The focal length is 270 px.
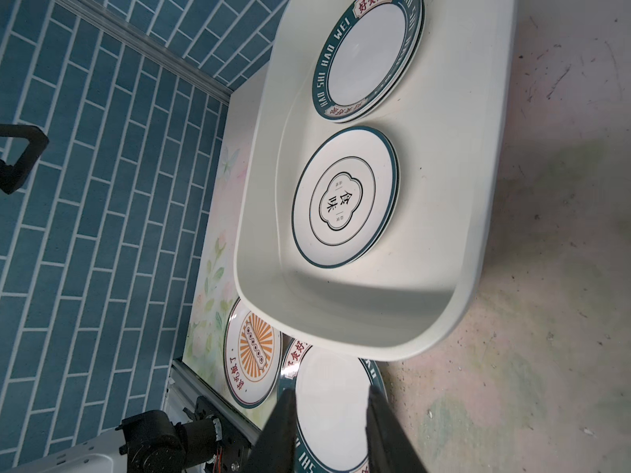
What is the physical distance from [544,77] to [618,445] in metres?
0.267

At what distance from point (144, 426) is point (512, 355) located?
1.622 ft

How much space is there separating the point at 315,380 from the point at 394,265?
0.579 ft

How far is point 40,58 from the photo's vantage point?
0.587 m

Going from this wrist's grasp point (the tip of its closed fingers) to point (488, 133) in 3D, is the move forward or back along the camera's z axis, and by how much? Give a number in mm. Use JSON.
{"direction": "forward", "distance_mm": 77}

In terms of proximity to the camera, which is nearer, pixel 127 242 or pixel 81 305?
pixel 81 305

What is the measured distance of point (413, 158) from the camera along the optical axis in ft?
1.003

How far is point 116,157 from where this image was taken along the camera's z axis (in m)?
0.662

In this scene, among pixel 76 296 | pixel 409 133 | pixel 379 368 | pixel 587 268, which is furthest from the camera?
pixel 76 296

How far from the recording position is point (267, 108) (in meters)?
0.426

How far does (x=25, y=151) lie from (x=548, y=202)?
1.498ft

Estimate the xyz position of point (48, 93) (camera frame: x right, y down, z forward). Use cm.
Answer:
(-55.5, -27.8, 59.1)

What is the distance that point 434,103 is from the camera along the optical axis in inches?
11.71

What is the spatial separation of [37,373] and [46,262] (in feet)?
0.695

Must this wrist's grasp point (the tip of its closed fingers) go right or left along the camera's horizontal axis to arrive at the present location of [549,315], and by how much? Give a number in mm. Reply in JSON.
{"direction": "right", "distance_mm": 176}

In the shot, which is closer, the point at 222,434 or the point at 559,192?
the point at 559,192

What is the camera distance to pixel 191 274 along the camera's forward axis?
2.515ft

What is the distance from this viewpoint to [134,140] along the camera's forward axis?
690 mm

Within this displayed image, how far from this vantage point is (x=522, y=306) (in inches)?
8.13

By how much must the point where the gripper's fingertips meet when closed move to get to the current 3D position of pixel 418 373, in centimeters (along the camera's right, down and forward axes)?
(9.9, 7.2, 16.2)

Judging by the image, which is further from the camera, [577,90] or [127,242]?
[127,242]

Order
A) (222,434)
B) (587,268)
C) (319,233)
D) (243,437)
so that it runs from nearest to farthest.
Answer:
1. (587,268)
2. (319,233)
3. (243,437)
4. (222,434)

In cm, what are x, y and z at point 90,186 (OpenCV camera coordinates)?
(-50.6, -10.5, 62.6)

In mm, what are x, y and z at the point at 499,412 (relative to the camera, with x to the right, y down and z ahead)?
(149, 133, 202)

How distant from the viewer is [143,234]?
27.25 inches

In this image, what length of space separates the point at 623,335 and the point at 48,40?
38.60 inches

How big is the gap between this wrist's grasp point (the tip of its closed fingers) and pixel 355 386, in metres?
0.237
